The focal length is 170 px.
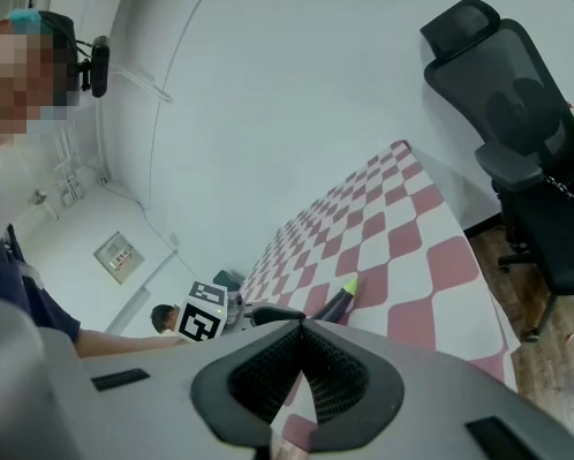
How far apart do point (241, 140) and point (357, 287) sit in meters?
1.049

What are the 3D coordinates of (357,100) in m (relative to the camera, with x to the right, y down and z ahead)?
(0.311, -0.592, 0.649)

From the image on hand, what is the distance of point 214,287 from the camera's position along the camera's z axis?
267 millimetres

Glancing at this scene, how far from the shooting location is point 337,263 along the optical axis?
1.352ft

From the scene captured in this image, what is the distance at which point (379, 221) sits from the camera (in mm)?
386

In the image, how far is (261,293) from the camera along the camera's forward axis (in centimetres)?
66.3

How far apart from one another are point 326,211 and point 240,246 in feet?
3.807

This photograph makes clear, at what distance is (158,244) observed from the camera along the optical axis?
6.983ft

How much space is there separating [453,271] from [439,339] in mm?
93

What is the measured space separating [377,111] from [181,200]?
69.70 inches

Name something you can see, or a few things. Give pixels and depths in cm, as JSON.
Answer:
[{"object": "eggplant", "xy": [339, 301], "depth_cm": 25.8}]

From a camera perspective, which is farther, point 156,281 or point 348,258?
point 156,281

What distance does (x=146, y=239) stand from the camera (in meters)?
2.056

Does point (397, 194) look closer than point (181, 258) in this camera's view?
Yes

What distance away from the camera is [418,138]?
625 millimetres

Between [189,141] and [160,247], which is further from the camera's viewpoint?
[160,247]

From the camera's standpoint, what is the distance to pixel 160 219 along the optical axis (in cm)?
207.4

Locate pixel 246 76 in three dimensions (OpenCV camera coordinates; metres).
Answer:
(-0.233, -0.813, 0.749)
